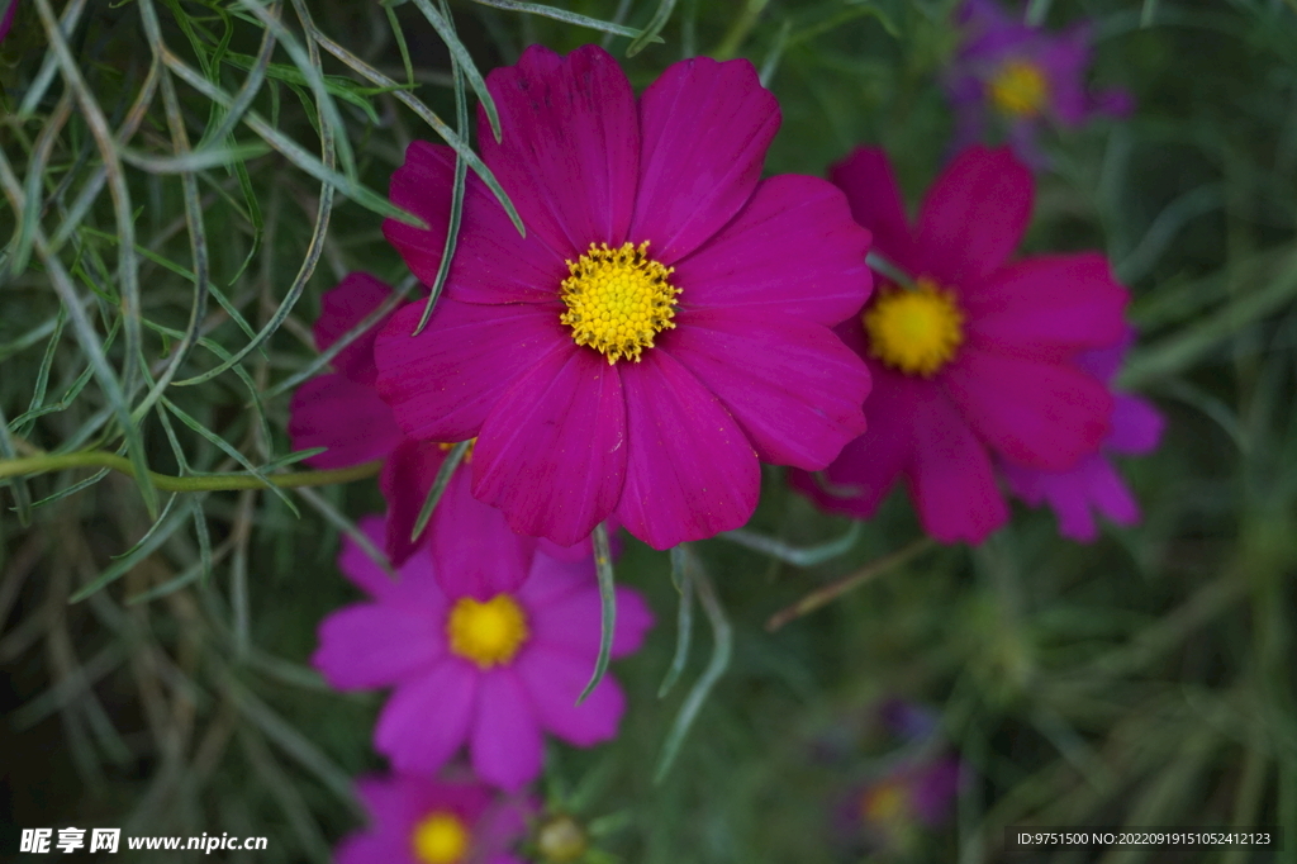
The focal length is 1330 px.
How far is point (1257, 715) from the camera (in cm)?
33.9
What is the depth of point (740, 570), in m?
0.34
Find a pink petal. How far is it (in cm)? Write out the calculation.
Position in the image: (565, 145)
Edges: (545, 48), (584, 251)
Apparent size = sqrt((584 - 545)^2 + (251 - 48)^2) = 207 px
Actual size ≈ 2.8 cm
Depth = focal length * actual size / apparent size = 1330 * 2.8 / 207 = 18.0 cm
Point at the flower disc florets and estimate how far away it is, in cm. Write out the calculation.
Position in the image: (617, 300)
Edges: (607, 245), (627, 357)
Apparent size = sqrt((627 - 607)^2 + (357 - 245)^2) = 114 px
Actual size ≈ 1.6 cm
Depth = focal length * actual size / apparent size = 1330 * 1.6 / 114 = 18.7 cm
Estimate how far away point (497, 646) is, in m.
0.27
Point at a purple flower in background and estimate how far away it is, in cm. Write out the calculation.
Position in the image: (478, 660)
Edges: (322, 645), (614, 682)
Apparent size = sqrt((614 - 322)^2 + (682 - 645)^2) = 294 px
Actual size ≈ 5.8 cm
Depth = focal length * actual size / apparent size = 1330 * 5.8 / 294 = 26.2 cm
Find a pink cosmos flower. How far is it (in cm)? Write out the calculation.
Position in the image: (631, 303)
Edges: (588, 46), (665, 547)
Apparent size = sqrt((665 - 588)^2 + (547 - 46)^2) = 507 px
Actual size ≈ 7.0 cm
Depth = focal length * actual size / apparent size = 1330 * 7.0 / 507 = 18.4 cm
